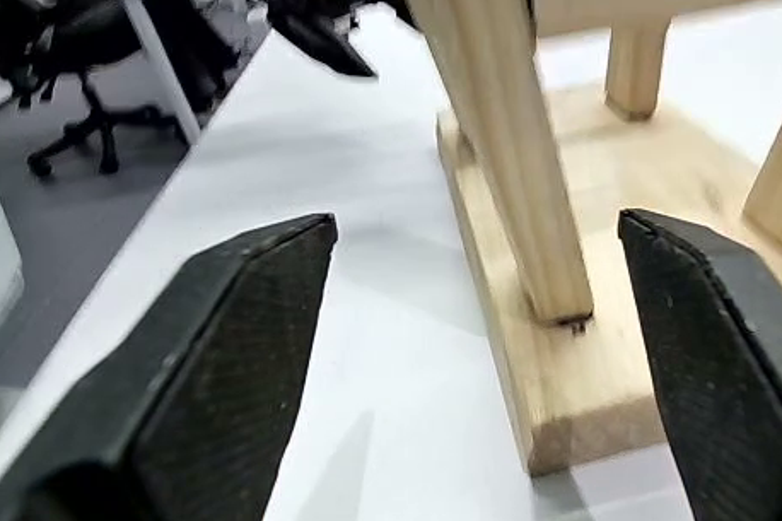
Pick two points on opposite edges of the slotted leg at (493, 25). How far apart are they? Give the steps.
Actual span ≈ 2.2 cm
Edge pixels: (432, 49), (528, 13)
Span in pixels = √((528 - 432)² + (49 - 13)²) = 103 px
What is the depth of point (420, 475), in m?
0.158
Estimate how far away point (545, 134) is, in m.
0.128
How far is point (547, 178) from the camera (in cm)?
13.5
